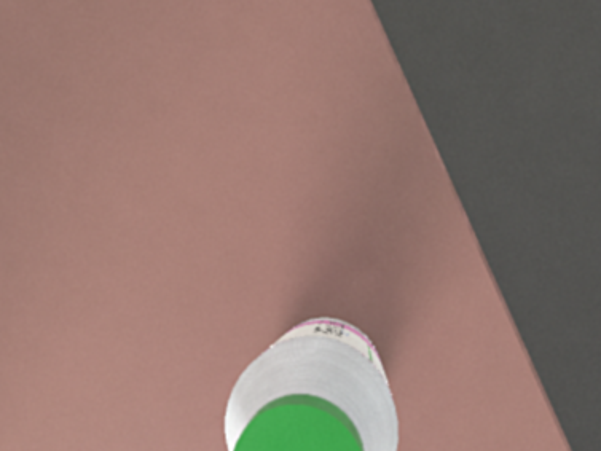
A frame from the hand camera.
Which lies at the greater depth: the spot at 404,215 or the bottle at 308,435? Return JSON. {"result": "spot at 404,215"}
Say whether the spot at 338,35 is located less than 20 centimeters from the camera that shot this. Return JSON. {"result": false}
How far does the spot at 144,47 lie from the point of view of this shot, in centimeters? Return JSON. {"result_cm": 29.1}
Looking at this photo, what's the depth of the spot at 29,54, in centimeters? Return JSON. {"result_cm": 29.6}
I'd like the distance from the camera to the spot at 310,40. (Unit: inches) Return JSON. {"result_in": 11.2}
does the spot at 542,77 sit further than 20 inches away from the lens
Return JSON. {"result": true}
